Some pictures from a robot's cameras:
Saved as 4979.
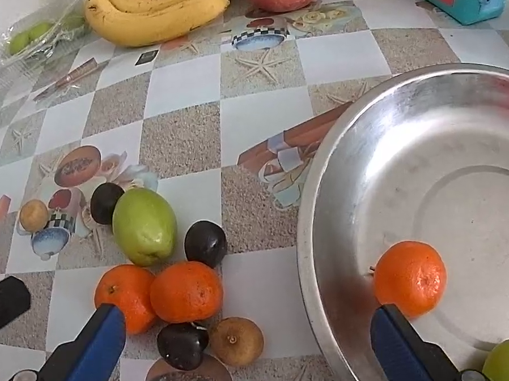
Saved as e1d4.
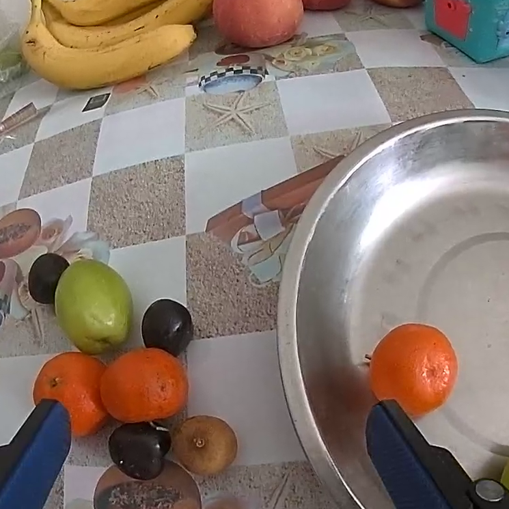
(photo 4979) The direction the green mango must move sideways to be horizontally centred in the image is right.
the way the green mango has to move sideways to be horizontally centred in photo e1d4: right.
